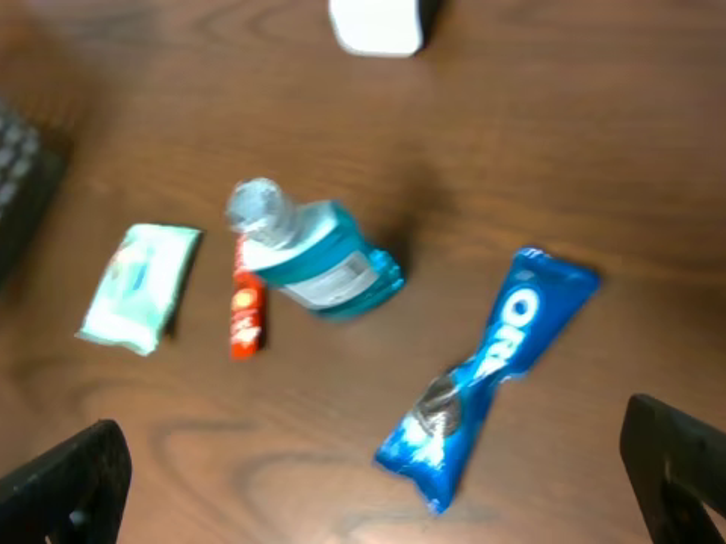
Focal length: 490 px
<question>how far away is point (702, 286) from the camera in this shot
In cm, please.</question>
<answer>Approximately 32.9 centimeters.</answer>
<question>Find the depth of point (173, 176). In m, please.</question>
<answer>Maybe 0.536 meters.</answer>
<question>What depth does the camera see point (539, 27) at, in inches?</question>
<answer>The camera is 17.4 inches from point (539, 27).</answer>
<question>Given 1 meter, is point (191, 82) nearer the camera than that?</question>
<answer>Yes.</answer>
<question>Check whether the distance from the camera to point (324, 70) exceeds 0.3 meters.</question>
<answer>Yes.</answer>
